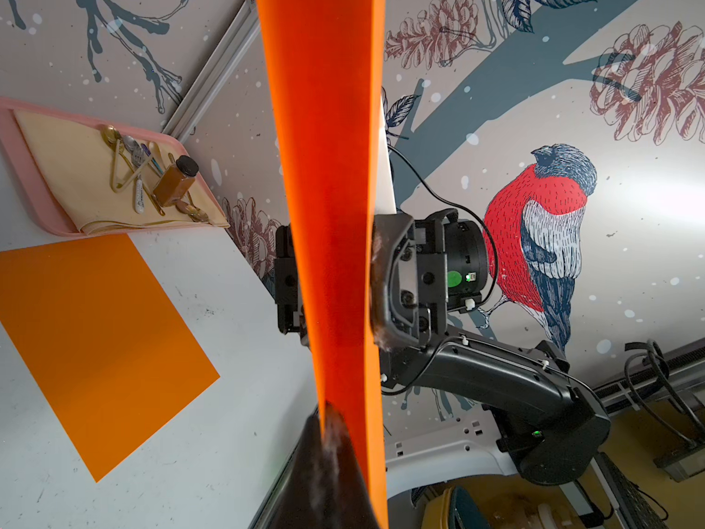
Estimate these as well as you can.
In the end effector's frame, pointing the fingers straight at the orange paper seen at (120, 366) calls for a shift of 0.276 m to the left and 0.242 m down.
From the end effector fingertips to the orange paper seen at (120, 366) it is 0.447 m.
